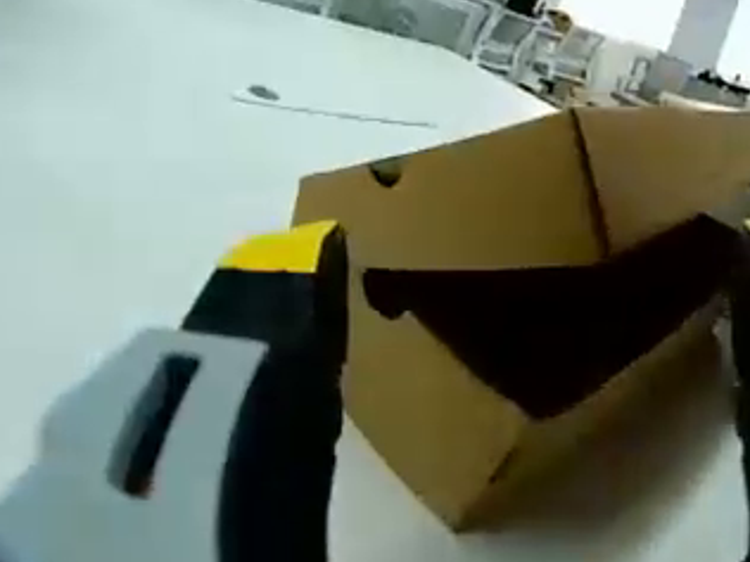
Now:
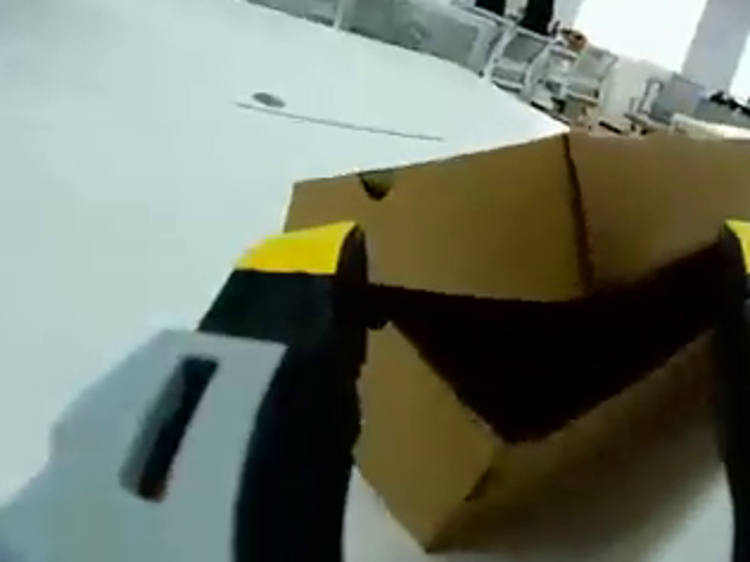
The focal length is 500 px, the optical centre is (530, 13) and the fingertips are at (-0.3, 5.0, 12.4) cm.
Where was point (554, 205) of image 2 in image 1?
[565, 180]
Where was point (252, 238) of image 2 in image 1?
[234, 236]
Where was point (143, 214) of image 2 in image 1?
[145, 215]
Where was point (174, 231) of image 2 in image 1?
[176, 229]
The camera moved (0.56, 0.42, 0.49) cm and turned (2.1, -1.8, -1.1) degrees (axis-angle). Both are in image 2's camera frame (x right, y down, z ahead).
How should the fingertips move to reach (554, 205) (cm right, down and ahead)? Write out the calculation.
Match in image 1: (565, 180)
Lens distortion: small
With the camera's turn undone = (565, 180) rotated by (-2.1, 1.8, 1.1) degrees = (578, 202)
Parallax in x = 578 - 554 = 24 px
Pixels from centre = 578 - 530 = 48 px
Depth = (focal length · move right - pixels from centre · move ahead) / parallax = (500 · 0.56 - 48 · 0.49) / 24 = (280 - 23.52) / 24 = 256.48 / 24 = 10.7 cm
Right of the camera ≈ 0.5 cm
Down from the camera ≈ 4.3 cm
Offset = (right, down, depth) - fingertips = (0.5, 4.3, 10.7) - (-0.3, 5.0, 12.4) = (0.8, -0.7, -1.7) cm
Between the fingers? yes
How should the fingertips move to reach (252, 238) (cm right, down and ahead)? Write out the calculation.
Match in image 1: (234, 236)
Lens distortion: too large to triangulate
Depth ≈ 26.9 cm
Right of the camera ≈ -18.4 cm
Down from the camera ≈ 14.9 cm
Offset = (right, down, depth) - fingertips = (-18.4, 14.9, 26.9) - (-0.3, 5.0, 12.4) = (-18.1, 9.9, 14.5) cm
Between the fingers? no
